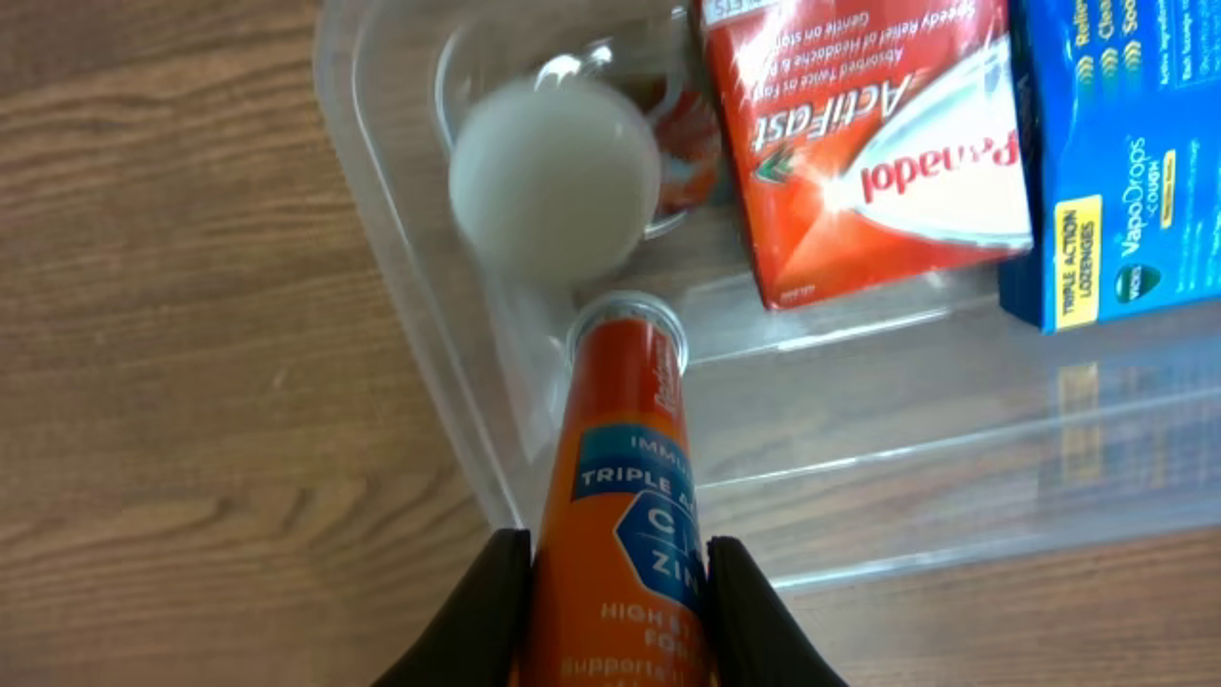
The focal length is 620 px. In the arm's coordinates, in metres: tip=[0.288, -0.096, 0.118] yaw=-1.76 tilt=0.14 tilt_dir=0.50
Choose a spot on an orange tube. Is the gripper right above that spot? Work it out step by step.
Orange tube: at (617, 603)
Going straight down, the gripper lands at: (643, 314)
Gap right in the picture ≈ 0.003 m
Gap up in the picture ≈ 0.010 m (measured in the arm's xy plane; from this camera angle, the point appears below the landing spot)
Picture right, in the arm's axes = (cos(yaw), sin(yaw)) = (cos(-1.76), sin(-1.76)) = (-0.188, -0.982)
Picture up, in the arm's axes = (-sin(yaw), cos(yaw)) = (0.982, -0.188)
Move = gap right × picture right + gap up × picture up = 0.003 × (-0.188, -0.982) + 0.010 × (0.982, -0.188) = (0.009, -0.005) m
Goal = tip + move = (0.288, -0.096) + (0.009, -0.005) = (0.297, -0.101) m
Distance to move = √(0.009² + (-0.005)²) = 0.010 m
Lined up (within 0.02 m)? 0.010 < 0.02, so yes
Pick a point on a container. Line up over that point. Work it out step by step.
Container: at (926, 437)
Going straight down, the gripper lands at: (643, 314)
Gap right in the picture ≈ 0.104 m
Gap up in the picture ≈ -0.045 m
Picture right, in the arm's axes = (cos(yaw), sin(yaw)) = (cos(-1.76), sin(-1.76)) = (-0.188, -0.982)
Picture up, in the arm's axes = (-sin(yaw), cos(yaw)) = (0.982, -0.188)
Move = gap right × picture right + gap up × picture up = 0.104 × (-0.188, -0.982) + (-0.045) × (0.982, -0.188) = (-0.064, -0.094) m
Goal = tip + move = (0.288, -0.096) + (-0.064, -0.094) = (0.224, -0.190) m
Distance to move = √((-0.064)² + (-0.094)²) = 0.114 m
Lined up before the move (within 0.02 m)? 0.114 ≥ 0.02, so no
